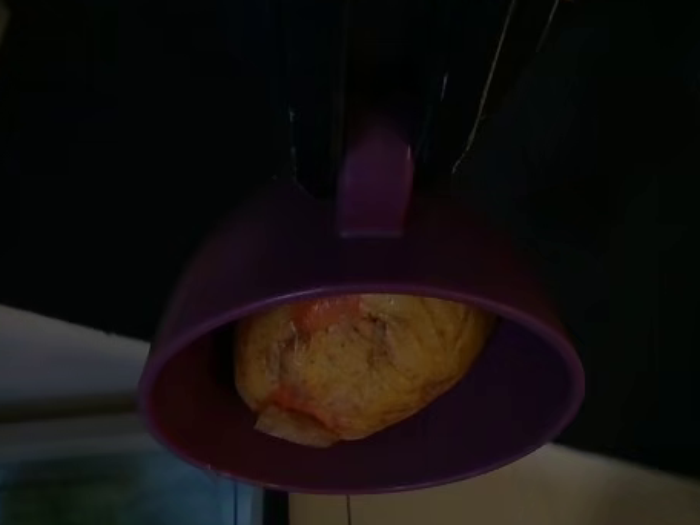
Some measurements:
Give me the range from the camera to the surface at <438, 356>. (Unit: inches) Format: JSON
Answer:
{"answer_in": 5.4}
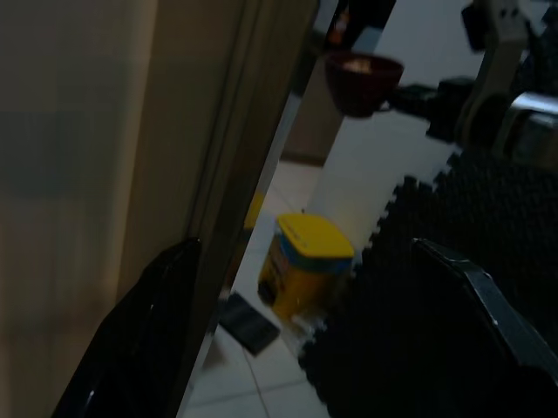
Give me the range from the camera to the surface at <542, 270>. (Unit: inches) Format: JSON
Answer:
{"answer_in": 27.5}
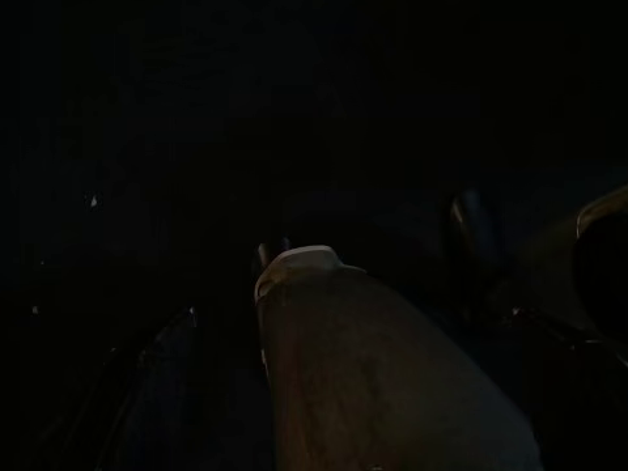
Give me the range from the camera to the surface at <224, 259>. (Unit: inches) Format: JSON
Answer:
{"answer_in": 24.2}
